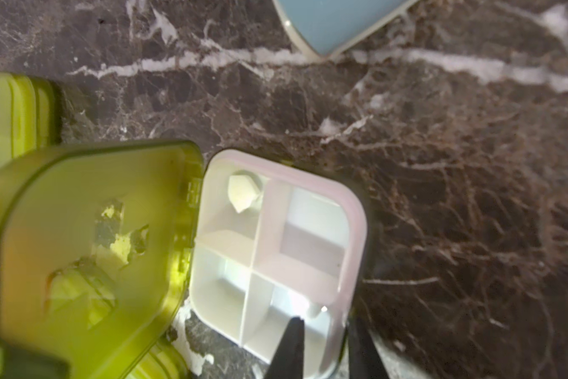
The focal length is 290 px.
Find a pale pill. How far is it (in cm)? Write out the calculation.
Pixel: (242, 193)
Edge pixels: (228, 199), (255, 181)
Apparent span = √((255 - 228)² + (199 - 181)²) = 32 px
Actual span ≈ 1.2 cm
Depth = focal length · actual span / apparent span = 290 · 1.2 / 32 = 10.9 cm
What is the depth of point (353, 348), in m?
0.082
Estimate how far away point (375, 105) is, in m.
0.099
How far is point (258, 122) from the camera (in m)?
0.118
